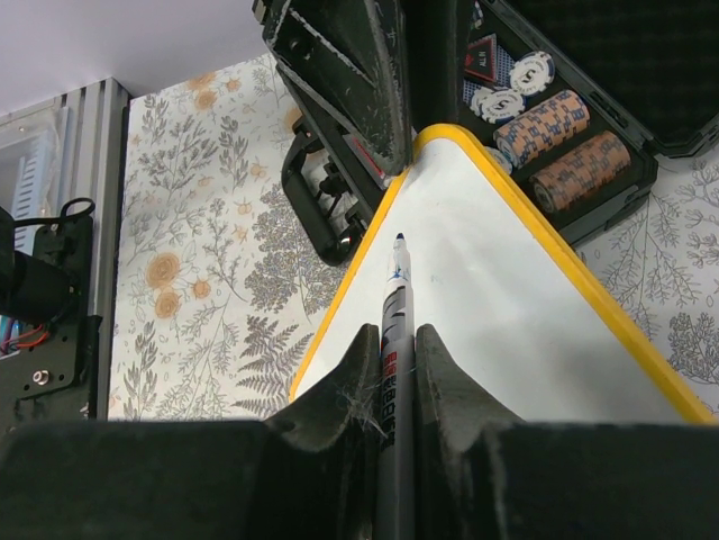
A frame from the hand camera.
How do the spot at [124, 351] and the spot at [80, 191] compare, which is closer to the camera? spot at [124, 351]
How do the spot at [639, 161] and the spot at [61, 330] compare, which is closer to the camera? spot at [639, 161]
How do the spot at [338, 66] and the spot at [482, 47] compare, which is closer to the camera? spot at [338, 66]
